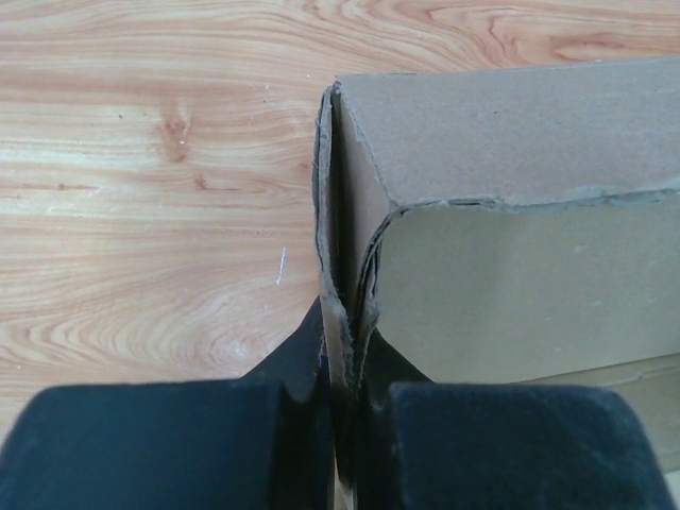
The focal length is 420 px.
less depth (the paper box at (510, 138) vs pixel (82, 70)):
the paper box at (510, 138)
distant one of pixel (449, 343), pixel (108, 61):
pixel (108, 61)
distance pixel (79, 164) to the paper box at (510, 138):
0.237 meters
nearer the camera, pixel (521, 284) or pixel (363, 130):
pixel (363, 130)
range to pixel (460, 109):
0.099 meters
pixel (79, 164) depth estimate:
0.232 meters
